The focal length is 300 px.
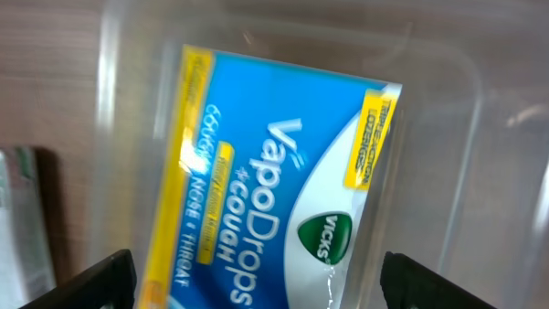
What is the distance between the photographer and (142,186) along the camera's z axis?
0.201 meters

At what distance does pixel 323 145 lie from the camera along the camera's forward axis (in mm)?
115

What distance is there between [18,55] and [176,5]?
113 mm

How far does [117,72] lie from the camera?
0.631 feet

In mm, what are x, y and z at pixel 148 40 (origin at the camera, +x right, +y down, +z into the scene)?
(-83, -75, 193)

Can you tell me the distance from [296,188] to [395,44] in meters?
0.116

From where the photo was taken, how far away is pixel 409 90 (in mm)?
178

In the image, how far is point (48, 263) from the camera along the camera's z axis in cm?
20.0

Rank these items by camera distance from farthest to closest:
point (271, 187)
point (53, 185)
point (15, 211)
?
point (53, 185) > point (15, 211) > point (271, 187)

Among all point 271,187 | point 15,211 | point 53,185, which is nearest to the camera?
point 271,187

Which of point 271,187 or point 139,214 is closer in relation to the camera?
point 271,187

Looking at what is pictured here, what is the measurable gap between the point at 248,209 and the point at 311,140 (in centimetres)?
3.7

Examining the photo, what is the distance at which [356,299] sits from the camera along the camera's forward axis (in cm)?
19.5

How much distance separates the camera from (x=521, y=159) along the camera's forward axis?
0.179 metres

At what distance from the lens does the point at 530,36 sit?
172 mm

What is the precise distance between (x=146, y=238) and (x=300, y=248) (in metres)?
0.131

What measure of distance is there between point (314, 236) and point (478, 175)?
0.414 feet

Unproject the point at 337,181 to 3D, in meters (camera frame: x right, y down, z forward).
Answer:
(0.024, 0.010, 0.116)

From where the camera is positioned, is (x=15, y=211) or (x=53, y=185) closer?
(x=15, y=211)

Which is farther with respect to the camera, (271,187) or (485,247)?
(485,247)

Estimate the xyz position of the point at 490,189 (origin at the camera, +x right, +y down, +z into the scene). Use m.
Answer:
(0.131, 0.021, 0.182)

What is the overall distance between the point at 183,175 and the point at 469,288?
191mm

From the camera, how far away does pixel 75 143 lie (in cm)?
19.4
